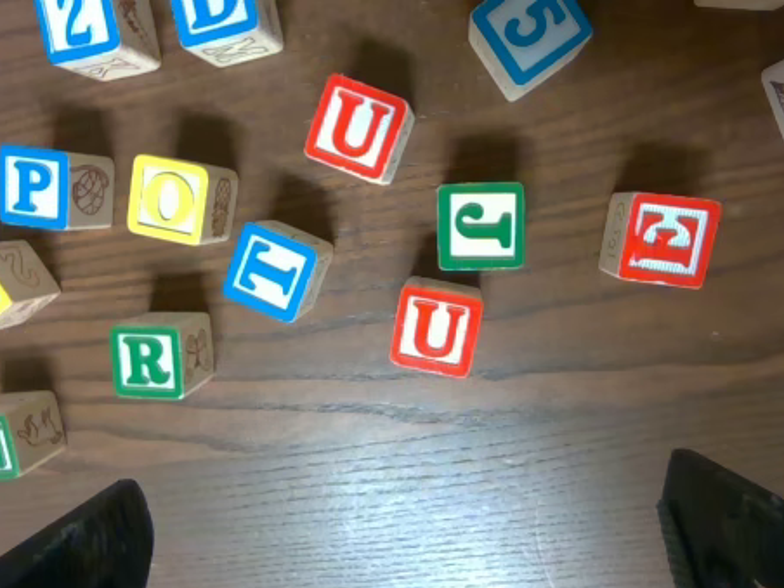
Query: Looking at this image, is the red-framed cube near <661, 226> placed to the right or the left of the green-lettered cube near <481, 241>?
Result: right
Query: are the fingers sitting to the left of the light-wood cube near <6, 432>? True or false?
Result: False.
Query: To get the light-wood cube near <6, 432> onto the red-framed cube near <661, 226>, is the required image direction down or up?
Result: up
Query: If the robot picked up the light-wood cube near <6, 432> and carried it over to the green-lettered cube near <481, 241>, would it move up or down in the image?
Result: up
